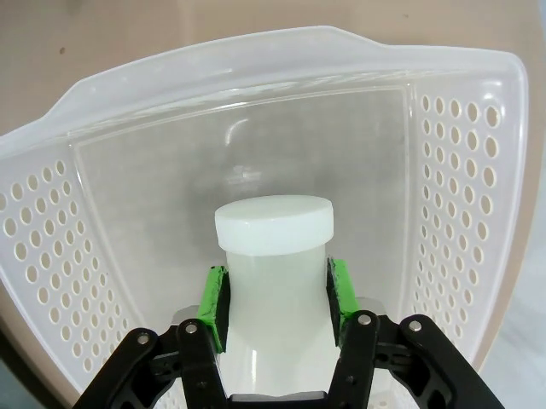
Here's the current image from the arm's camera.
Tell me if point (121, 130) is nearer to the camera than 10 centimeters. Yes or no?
no
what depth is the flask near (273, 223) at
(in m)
0.119 meters
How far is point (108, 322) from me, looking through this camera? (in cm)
16.0 centimeters
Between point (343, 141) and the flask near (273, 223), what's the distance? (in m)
0.065 meters
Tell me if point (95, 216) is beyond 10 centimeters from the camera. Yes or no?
yes
